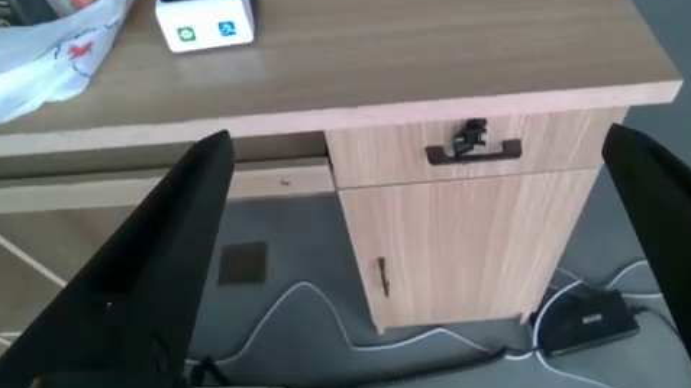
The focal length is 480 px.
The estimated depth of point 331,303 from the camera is 109.4 cm.
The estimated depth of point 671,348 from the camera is 101.7 cm.
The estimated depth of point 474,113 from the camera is 46.7 cm.
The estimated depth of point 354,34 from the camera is 53.5 cm.
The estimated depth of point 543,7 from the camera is 52.9 cm.
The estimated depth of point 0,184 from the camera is 60.2 cm.
